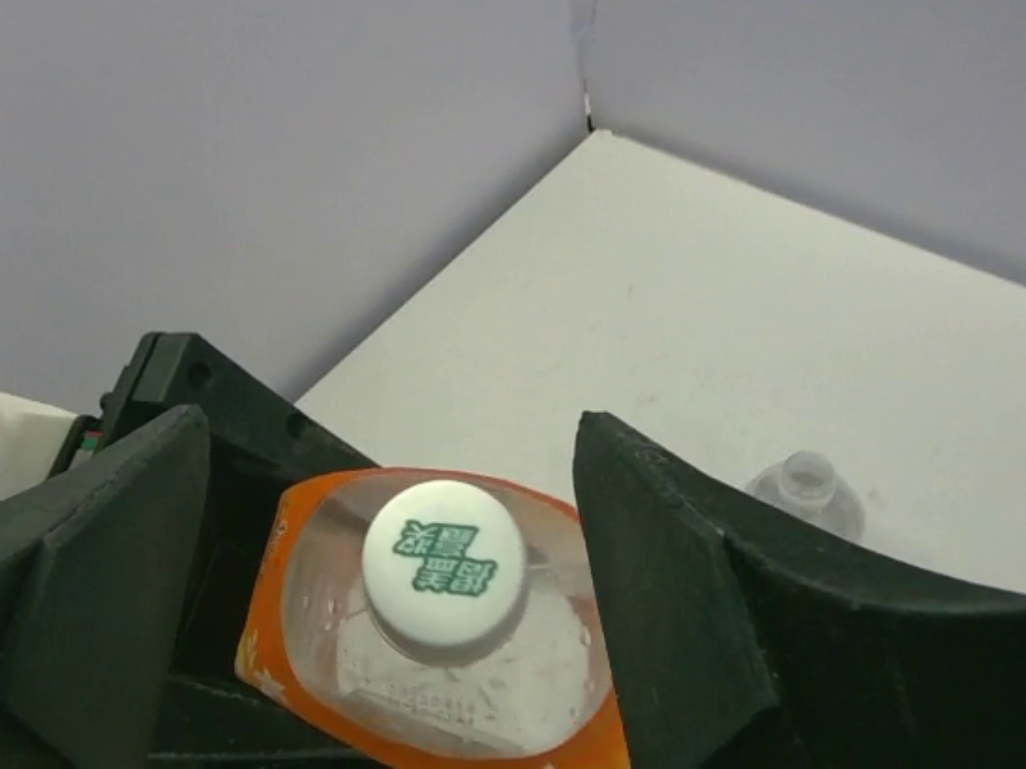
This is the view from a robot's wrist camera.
If this photo were mirrored left to right, would the bottle located at [799, 486] end up on the left half? -> Yes
Of the statements the bottle located at [799, 486] is nearer or the white cap located at [441, 548] is nearer, regarding closeness to the lens, which one is an error? -> The bottle is nearer
If the bottle located at [799, 486] is nudged a bit to the right in the camera view, does the horizontal gap between it and the white cap located at [441, 548] shrink? -> No
